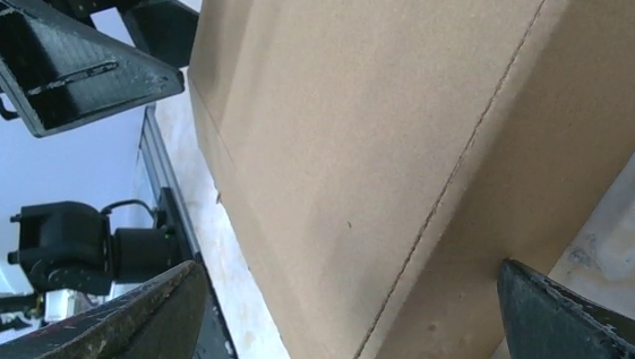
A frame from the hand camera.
Q1. Depth estimate for pixel (142, 139), please. (in inches)
A1. 32.0

Q2. Has pixel (28, 191) got more than 70 in of space between it and the camera? (yes/no)
A2. no

Q3. At what distance from the camera does pixel (202, 107) appear? (in inches)
A3. 12.2

Q4. In terms of depth, which comes first from the camera: pixel (43, 230) or pixel (426, 212)?
A4. pixel (426, 212)

Q5. What's the depth to pixel (516, 58)? (in inches)
A5. 4.3

Q6. Work out how far pixel (500, 0) is from the camera's viewpoint. (in inches)
A6. 4.6

